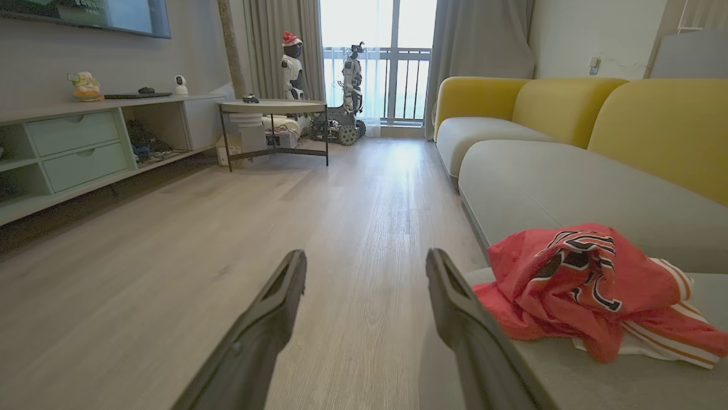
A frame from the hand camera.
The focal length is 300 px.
measured distance the surface at (354, 13) to the surface at (510, 90): 1.98 metres
less depth (the surface at (354, 13) vs the surface at (165, 33)): the surface at (165, 33)
estimated depth of the surface at (510, 90): 2.54 metres
